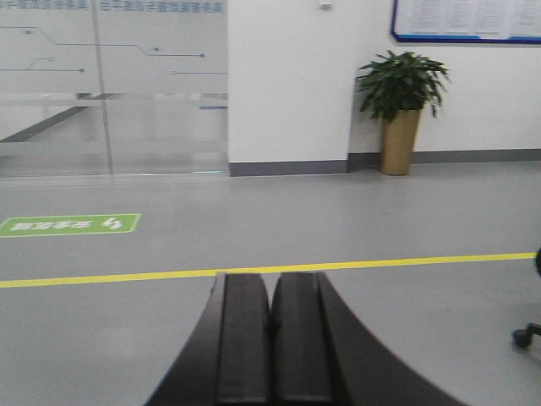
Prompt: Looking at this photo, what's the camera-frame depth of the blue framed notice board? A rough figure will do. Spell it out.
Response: three hundred thirty-two centimetres

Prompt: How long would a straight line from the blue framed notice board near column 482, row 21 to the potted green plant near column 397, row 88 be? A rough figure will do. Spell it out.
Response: one hundred centimetres

